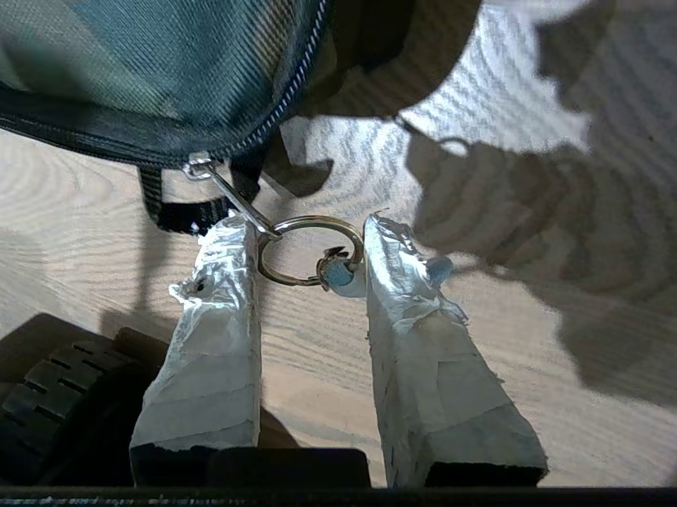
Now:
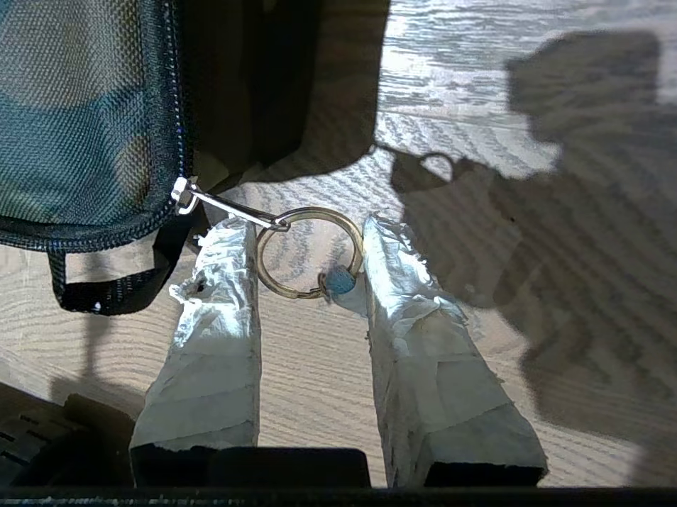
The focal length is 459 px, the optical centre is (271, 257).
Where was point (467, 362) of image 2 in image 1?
on the gripper
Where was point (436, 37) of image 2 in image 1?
out of view
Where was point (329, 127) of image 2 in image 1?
[438, 28]
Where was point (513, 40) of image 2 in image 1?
out of view
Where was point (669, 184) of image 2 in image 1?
out of view
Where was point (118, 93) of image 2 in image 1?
out of view
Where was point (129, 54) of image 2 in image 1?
out of view
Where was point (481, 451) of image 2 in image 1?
on the gripper
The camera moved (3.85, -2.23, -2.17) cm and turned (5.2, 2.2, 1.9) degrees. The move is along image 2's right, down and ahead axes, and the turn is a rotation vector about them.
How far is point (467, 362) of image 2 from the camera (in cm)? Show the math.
Match in image 1: it moves with the camera, so can't triangulate
Depth: about 8.2 cm
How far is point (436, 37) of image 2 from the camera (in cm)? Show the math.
Match in image 1: out of view, so can't triangulate
Depth: about 23.3 cm
